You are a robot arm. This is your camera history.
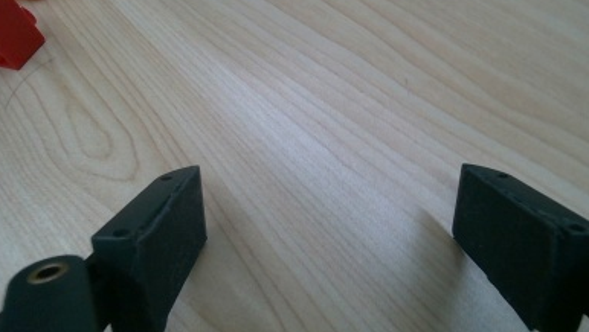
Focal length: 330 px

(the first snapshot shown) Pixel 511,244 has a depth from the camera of 7 centimeters.
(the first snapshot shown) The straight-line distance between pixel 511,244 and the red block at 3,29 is 18 centimeters.
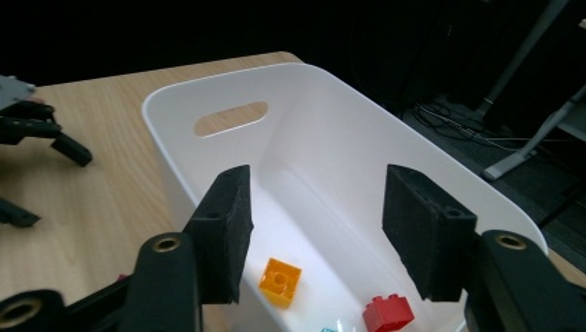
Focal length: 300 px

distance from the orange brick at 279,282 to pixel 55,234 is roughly 22 centimeters
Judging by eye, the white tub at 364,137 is 29 centimeters from the camera.
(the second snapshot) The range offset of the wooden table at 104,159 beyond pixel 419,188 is 28 centimeters.
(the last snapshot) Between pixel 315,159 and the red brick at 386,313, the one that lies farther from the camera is pixel 315,159.
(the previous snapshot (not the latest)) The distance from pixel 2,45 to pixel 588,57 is 24 centimeters.
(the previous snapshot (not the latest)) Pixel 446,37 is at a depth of 15 centimeters.
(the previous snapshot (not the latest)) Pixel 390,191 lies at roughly 11 centimeters from the camera.
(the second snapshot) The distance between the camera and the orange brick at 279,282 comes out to 27 centimeters.
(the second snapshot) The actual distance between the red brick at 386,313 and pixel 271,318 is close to 16 centimeters.
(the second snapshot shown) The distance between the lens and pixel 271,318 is 13 centimeters.
